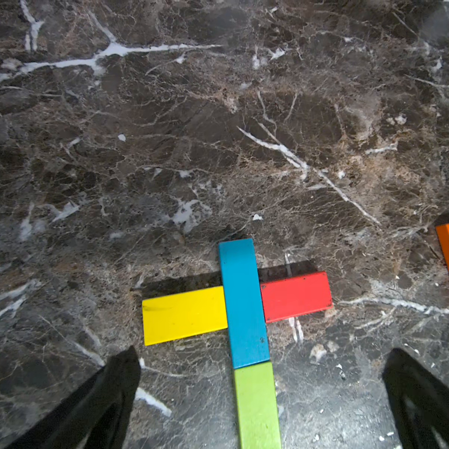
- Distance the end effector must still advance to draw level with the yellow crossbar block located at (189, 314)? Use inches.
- 3.0 inches.
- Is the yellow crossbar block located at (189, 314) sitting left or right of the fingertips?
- Left.
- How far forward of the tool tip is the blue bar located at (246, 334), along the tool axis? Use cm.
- 7.3 centimetres.
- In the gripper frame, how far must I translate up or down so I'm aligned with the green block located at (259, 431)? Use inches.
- 4.8 inches down.
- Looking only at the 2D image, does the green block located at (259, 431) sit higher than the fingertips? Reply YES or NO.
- NO.
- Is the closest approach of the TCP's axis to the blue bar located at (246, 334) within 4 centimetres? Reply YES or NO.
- NO.
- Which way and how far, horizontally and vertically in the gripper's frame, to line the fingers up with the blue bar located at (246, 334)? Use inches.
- 0.3 inches left; 2.9 inches down.
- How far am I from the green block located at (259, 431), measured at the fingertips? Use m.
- 0.128 metres.
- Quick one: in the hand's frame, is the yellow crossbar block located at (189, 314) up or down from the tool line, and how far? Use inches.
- 2.3 inches down.
